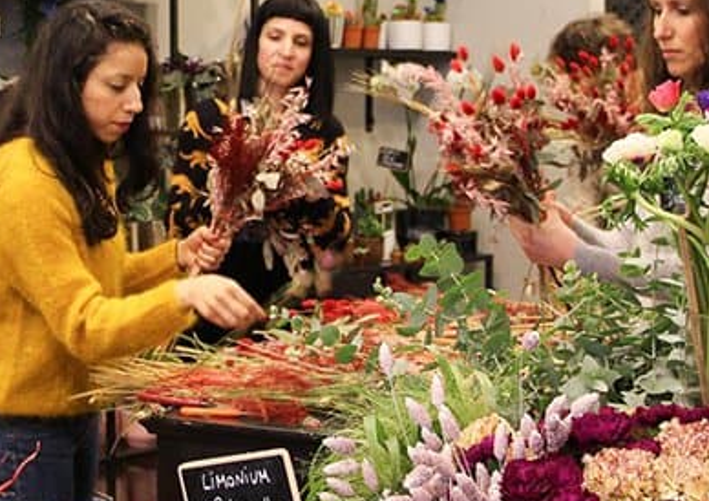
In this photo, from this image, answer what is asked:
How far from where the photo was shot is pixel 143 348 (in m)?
2.60

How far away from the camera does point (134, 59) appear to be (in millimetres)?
2838

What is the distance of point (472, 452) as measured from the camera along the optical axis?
1442 mm

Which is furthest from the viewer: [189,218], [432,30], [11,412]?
[432,30]

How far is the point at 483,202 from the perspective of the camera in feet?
8.37

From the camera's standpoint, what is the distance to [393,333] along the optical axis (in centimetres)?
245

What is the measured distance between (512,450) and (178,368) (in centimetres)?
115

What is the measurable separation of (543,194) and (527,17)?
146 inches

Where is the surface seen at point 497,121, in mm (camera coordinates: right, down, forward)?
(247, -224, 2542)

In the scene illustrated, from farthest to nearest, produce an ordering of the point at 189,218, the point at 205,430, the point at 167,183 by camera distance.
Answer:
the point at 167,183 → the point at 189,218 → the point at 205,430

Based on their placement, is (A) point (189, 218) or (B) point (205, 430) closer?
(B) point (205, 430)

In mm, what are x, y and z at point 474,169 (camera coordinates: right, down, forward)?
(204, -140, 2525)

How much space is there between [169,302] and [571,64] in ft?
4.65

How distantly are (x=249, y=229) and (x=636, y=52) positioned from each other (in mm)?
964

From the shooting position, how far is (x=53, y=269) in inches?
102

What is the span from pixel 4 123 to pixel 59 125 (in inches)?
5.6

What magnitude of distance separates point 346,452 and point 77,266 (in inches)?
44.0

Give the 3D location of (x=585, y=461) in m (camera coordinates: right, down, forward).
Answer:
(0.21, 0.19, 1.39)

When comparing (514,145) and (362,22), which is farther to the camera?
(362,22)

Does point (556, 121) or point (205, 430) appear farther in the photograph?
point (556, 121)

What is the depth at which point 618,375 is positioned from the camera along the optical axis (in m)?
1.70

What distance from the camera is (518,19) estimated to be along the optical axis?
20.3 ft

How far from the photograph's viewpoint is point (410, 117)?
633 centimetres
